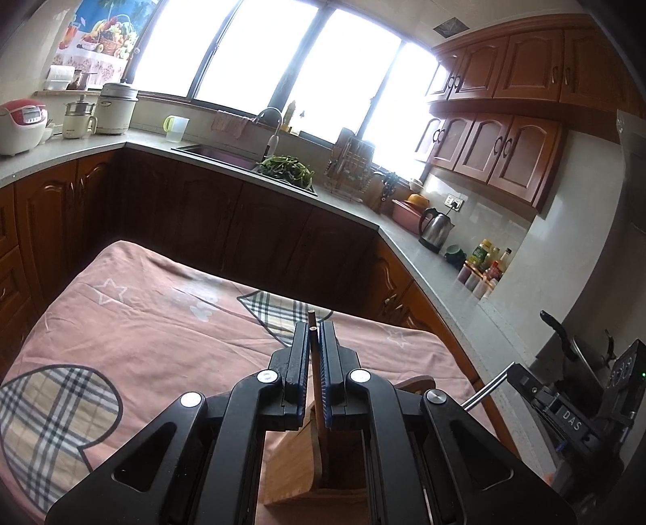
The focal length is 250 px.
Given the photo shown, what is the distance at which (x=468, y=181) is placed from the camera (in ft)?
3.64

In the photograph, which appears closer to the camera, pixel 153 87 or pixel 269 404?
pixel 269 404

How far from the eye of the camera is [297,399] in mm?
71

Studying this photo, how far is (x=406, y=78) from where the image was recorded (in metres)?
1.47

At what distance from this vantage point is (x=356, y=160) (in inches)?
56.25

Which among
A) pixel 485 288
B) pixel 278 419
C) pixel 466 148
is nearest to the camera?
pixel 278 419

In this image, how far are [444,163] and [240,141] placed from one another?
4.184 feet

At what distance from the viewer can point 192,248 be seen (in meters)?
1.22

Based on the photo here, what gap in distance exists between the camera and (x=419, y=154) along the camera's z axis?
1.51 m

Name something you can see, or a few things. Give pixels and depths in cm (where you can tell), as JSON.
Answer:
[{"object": "metal rod", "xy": [485, 389], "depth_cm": 16.9}, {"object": "pink tablecloth", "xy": [162, 323], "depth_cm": 30.3}, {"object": "brown wooden chopstick", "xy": [317, 387]}]

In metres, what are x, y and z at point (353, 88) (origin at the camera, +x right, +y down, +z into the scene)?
(0.322, -1.323, 1.508)

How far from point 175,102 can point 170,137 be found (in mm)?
379

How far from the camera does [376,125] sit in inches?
65.35

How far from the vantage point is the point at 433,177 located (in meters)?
1.74

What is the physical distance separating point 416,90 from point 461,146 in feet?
2.75

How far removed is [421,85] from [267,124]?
123.8 cm

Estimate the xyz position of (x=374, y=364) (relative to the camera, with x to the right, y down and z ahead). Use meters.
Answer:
(0.116, 0.180, 0.417)

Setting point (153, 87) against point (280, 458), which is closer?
point (280, 458)
